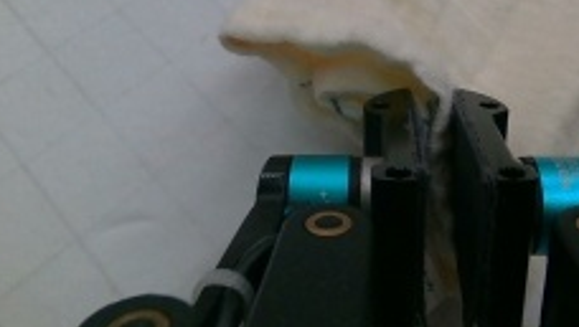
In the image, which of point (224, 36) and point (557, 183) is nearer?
point (557, 183)

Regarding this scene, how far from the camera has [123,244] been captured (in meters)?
0.123

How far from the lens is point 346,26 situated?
10.2 centimetres

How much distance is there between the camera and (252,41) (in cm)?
10.7

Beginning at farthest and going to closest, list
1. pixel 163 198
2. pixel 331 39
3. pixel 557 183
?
pixel 163 198 > pixel 331 39 > pixel 557 183

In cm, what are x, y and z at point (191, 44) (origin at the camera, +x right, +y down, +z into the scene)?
(-2.4, -3.1, 14.4)

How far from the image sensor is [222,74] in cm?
13.9

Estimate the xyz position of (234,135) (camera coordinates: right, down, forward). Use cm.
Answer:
(-1.2, -0.7, 13.1)

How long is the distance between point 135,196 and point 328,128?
0.046 metres

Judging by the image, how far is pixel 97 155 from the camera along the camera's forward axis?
0.437ft

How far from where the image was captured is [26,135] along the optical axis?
0.138 meters

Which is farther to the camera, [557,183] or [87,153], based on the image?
[87,153]

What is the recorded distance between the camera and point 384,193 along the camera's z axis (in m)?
0.078

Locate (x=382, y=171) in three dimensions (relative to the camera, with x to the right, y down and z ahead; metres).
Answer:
(0.014, 0.001, 0.080)

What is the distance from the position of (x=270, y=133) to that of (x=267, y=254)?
55 mm

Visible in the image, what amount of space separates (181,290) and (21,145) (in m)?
0.053

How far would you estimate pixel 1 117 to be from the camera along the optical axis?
0.462 ft

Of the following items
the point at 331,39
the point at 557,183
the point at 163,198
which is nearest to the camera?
the point at 557,183

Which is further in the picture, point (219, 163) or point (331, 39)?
point (219, 163)

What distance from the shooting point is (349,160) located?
0.085m

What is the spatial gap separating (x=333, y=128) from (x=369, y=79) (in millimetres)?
14

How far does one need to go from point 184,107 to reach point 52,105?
0.104 ft

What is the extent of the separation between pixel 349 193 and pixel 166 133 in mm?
65
